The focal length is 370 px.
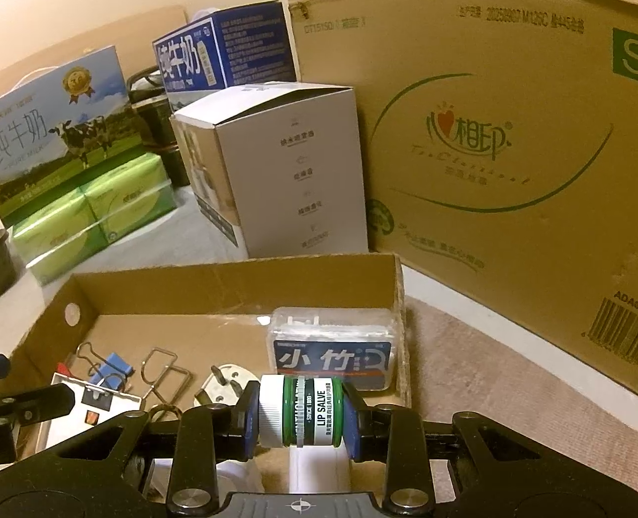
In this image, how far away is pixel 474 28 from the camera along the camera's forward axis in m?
0.194

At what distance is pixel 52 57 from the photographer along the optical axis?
109.9 centimetres

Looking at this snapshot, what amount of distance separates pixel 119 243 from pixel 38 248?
129 millimetres

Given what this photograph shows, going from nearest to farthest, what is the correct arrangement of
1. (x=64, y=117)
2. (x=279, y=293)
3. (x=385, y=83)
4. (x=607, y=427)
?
(x=607, y=427)
(x=385, y=83)
(x=279, y=293)
(x=64, y=117)

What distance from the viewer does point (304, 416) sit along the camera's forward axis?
108 mm

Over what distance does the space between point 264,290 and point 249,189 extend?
0.289 ft

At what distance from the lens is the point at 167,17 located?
1.391 meters

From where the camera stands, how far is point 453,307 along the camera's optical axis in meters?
0.316

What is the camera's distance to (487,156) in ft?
0.792

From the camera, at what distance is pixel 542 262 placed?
0.243 meters

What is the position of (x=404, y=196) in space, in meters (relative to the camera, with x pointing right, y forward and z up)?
(0.077, 0.329, 0.057)

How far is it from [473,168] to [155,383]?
308 mm

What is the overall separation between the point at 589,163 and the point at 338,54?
0.223 m

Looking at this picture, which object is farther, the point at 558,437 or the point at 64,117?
the point at 64,117

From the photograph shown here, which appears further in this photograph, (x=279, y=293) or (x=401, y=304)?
(x=279, y=293)

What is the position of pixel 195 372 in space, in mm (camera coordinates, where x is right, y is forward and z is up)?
(-104, 290, -94)

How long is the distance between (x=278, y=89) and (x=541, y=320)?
28.6 cm

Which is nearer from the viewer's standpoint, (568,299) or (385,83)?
(568,299)

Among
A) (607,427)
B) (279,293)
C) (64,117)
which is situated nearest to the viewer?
(607,427)

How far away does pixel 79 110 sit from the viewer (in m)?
0.444

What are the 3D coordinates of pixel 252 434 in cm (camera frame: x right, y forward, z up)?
(-1.9, 9.6, -5.0)

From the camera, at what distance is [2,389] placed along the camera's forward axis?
21.8 centimetres

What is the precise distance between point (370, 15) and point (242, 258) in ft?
0.774
